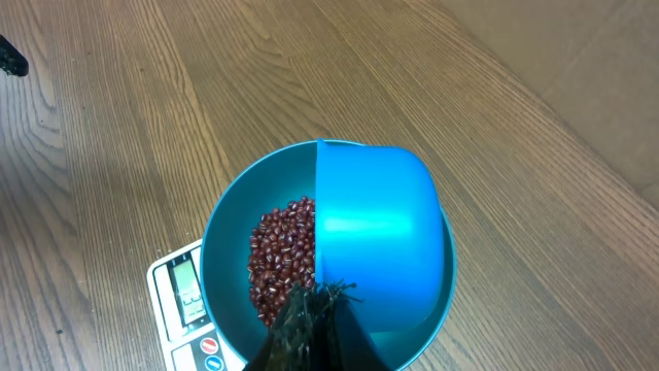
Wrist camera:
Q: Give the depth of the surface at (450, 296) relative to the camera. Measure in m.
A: 0.202 meters
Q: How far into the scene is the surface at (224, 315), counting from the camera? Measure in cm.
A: 21.4 centimeters
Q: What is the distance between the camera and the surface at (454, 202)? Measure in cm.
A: 34.6 centimeters
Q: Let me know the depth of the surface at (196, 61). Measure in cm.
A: 44.4 centimeters
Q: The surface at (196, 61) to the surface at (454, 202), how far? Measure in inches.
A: 14.6 inches
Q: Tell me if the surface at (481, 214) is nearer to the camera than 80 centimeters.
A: yes
